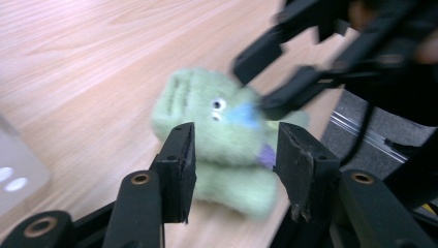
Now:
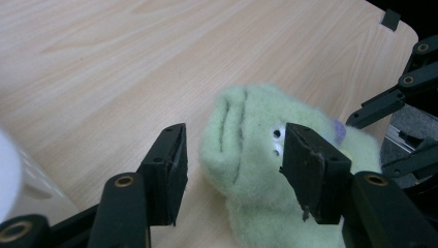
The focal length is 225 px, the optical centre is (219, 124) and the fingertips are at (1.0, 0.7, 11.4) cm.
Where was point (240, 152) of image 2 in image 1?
[182, 114]
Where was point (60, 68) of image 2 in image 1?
[43, 66]
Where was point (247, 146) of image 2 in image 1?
[189, 110]
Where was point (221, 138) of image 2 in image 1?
[170, 108]
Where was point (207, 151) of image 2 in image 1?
[156, 114]
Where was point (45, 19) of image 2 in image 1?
[33, 29]
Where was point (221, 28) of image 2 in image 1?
[187, 35]
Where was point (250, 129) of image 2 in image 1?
[193, 98]
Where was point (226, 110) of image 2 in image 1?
[176, 86]
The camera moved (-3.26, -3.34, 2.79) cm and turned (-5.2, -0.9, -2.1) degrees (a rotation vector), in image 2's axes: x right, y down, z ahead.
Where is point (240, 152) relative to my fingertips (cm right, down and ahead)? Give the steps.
In image 1: (182, 114)
Lens distortion: small
Corrected for the turn = (182, 114) rotated by (5.2, 0.9, 2.1) degrees = (186, 92)
Parallax in y = 92 − 152 = -60 px
Pixels from centre = 92 − 124 = -32 px
Depth = (focal length × move down − pixels from centre × move ahead) / parallax = (225 × (-3.34) − (-32) × 2.79) / (-60) = (-751.5 − (-89.28)) / (-60) = -662.22 / (-60) = 11.0 cm
Right of the camera = (x − centre x) × depth / focal length = (240 − 219) × 11.0 / 225 = 1.0 cm
Down from the camera = (y − centre y) × depth / focal length = (152 − 124) × 11.0 / 225 = 1.4 cm
Offset = (right, down, depth) − fingertips = (1.0, 1.4, 11.0) − (1.0, 0.7, 11.4) = (0.0, 0.7, -0.4) cm
Would the fingertips close on that exact spot? yes
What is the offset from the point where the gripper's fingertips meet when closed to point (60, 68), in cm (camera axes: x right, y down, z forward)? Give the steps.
In image 1: (43, 66)
Lens distortion: small
Corrected for the turn = (43, 66) rotated by (5.2, 0.9, 2.1) degrees = (46, 38)
Parallax in y = 38 − 68 = -30 px
Pixels from centre = 38 − 124 = -86 px
Depth = (focal length × move down − pixels from centre × move ahead) / parallax = (225 × (-3.34) − (-86) × 2.79) / (-30) = (-751.5 − (-239.94)) / (-30) = -511.56 / (-30) = 17.1 cm
Right of the camera = (x − centre x) × depth / focal length = (60 − 219) × 17.1 / 225 = -12.1 cm
Down from the camera = (y − centre y) × depth / focal length = (68 − 124) × 17.1 / 225 = -4.3 cm
Offset = (right, down, depth) − fingertips = (-12.1, -4.3, 17.1) − (1.0, 0.7, 11.4) = (-13.1, -5.0, 5.7) cm
Would the fingertips close on that exact spot? no
